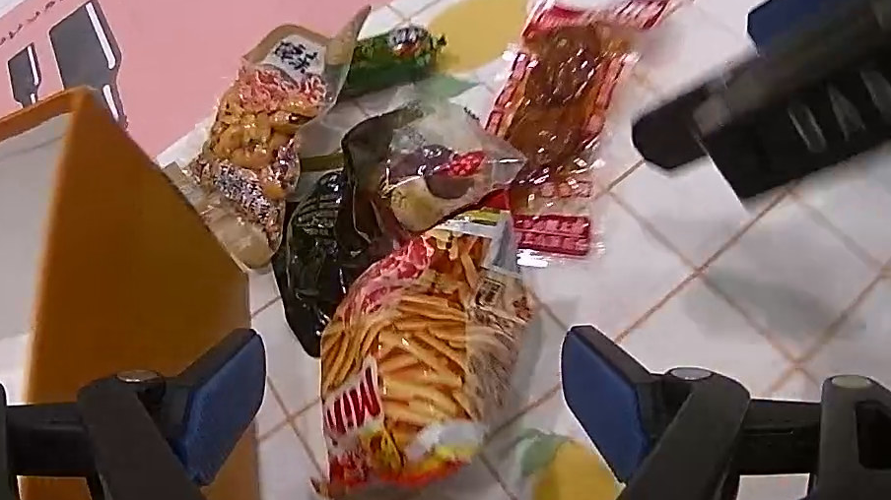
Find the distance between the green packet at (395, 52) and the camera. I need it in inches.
approx. 12.6 in
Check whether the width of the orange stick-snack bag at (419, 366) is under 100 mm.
yes
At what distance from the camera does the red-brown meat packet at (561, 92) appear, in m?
approx. 0.290 m
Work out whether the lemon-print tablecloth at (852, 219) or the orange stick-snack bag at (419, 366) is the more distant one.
the lemon-print tablecloth
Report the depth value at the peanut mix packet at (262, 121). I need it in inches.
approx. 12.0 in
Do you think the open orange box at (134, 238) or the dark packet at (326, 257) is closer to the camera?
the open orange box
